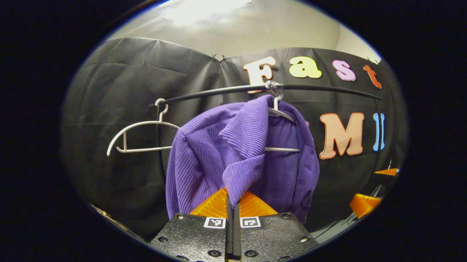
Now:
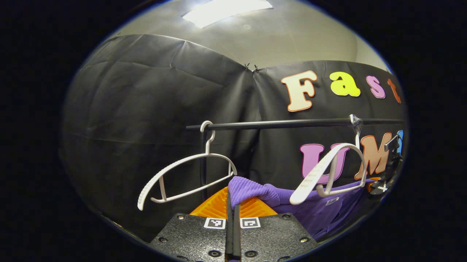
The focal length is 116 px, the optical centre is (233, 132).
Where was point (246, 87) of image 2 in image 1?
[211, 75]
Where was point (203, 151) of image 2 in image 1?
[157, 120]
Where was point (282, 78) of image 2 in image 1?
[244, 64]
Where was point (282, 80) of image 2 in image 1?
[244, 66]
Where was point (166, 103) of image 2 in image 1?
[139, 91]
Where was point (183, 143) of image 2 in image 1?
hidden
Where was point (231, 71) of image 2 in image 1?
[197, 62]
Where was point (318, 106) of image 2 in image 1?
hidden
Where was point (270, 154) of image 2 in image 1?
hidden
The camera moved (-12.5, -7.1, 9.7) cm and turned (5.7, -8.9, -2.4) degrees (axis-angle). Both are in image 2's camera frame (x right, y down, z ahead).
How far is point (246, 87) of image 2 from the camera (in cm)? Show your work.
Match in image 1: (211, 75)
Lens distortion: too large to triangulate
Estimated depth ~ 80.3 cm
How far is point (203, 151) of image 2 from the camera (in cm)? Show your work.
Match in image 1: (157, 120)
Lens distortion: too large to triangulate
Estimated depth ~ 25.8 cm
